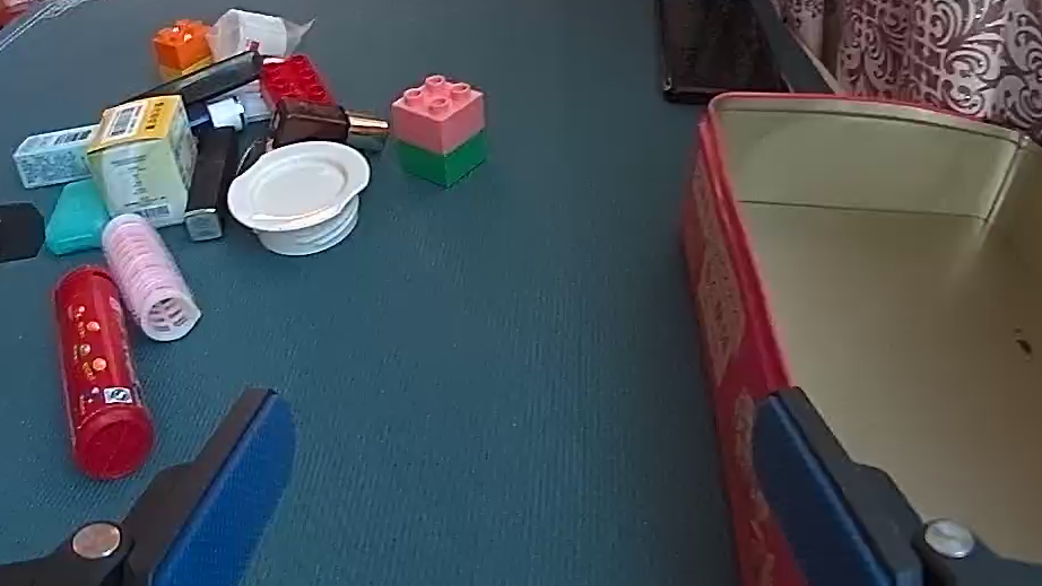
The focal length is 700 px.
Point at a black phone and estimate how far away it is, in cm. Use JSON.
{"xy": [713, 40], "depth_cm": 45.0}
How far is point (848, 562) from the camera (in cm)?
7.2
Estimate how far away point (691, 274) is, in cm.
26.8
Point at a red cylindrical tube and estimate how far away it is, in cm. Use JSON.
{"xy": [111, 421], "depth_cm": 19.2}
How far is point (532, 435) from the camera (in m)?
0.223
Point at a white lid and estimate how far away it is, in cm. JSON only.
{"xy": [293, 187], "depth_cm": 31.0}
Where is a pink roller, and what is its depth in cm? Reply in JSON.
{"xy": [141, 263], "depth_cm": 26.0}
